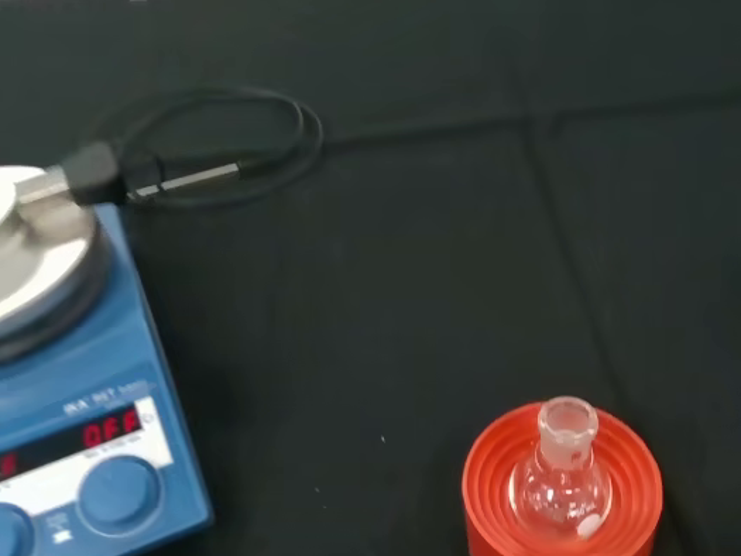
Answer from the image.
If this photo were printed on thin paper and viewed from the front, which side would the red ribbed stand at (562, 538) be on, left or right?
right
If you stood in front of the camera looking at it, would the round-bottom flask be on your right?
no
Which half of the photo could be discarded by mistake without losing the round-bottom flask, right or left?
left
